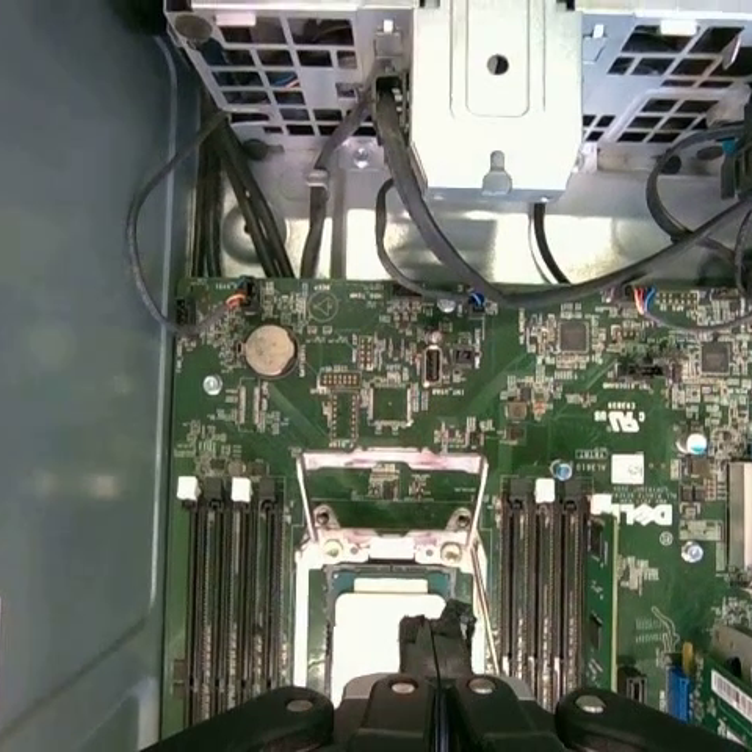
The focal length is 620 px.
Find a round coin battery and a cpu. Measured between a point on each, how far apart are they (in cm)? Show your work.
Round coin battery: pixel (270, 348), depth: about 24.9 cm
Cpu: pixel (361, 636), depth: about 24.0 cm
Gap across the image: about 11.8 cm
Depth gap = 24.9 - 24.0 = 0.9 cm
Total distance = sqrt(gap across the image^2 + depth gap^2) = sqrt(11.8^2 + 0.9^2) = 11.8 cm
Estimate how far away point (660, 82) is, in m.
0.216
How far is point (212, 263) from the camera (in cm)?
26.9
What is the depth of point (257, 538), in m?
0.249
